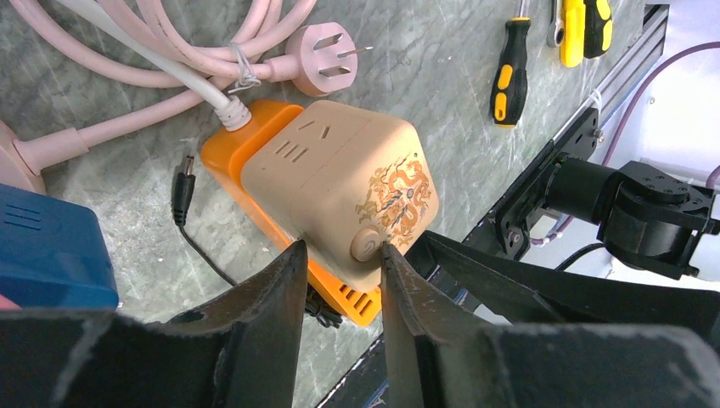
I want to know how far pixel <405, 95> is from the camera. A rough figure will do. About 25 centimeters.
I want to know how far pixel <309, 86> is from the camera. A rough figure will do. About 18 centimeters.
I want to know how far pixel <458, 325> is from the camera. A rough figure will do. About 7 centimeters.
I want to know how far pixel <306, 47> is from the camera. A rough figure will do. About 17 centimeters.
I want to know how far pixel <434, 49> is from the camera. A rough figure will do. About 25 centimeters.
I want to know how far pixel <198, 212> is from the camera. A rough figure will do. About 19 centimeters.
